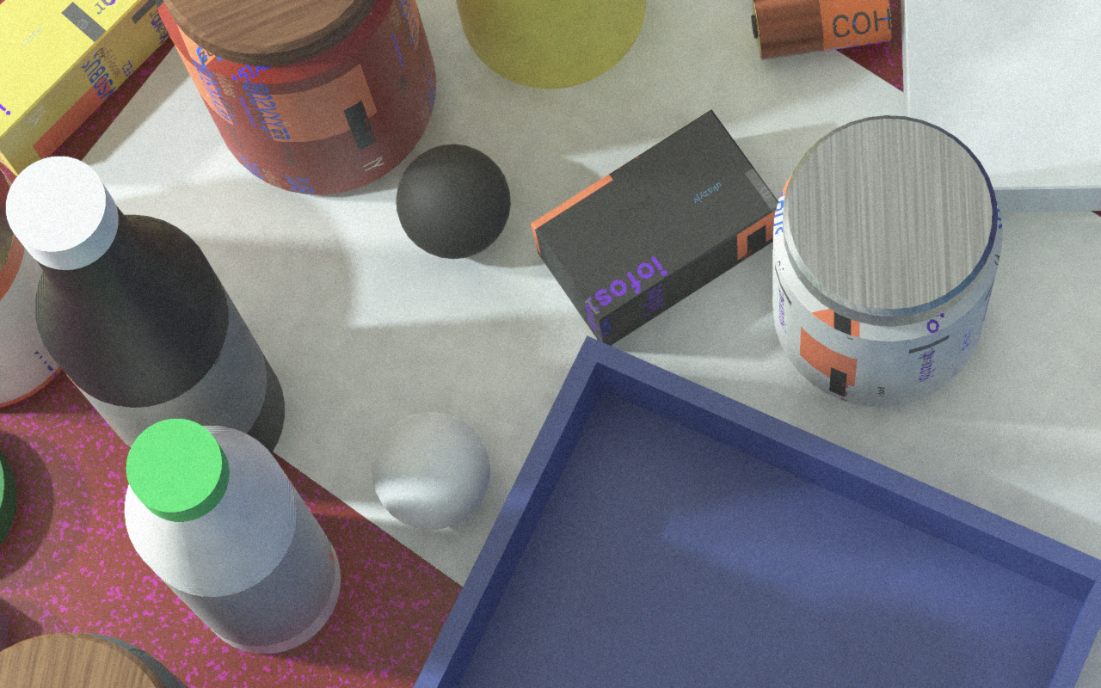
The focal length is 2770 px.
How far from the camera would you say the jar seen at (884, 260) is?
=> 92.4 centimetres
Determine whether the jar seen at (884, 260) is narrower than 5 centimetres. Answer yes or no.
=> no
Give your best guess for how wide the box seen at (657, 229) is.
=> 5.4 centimetres
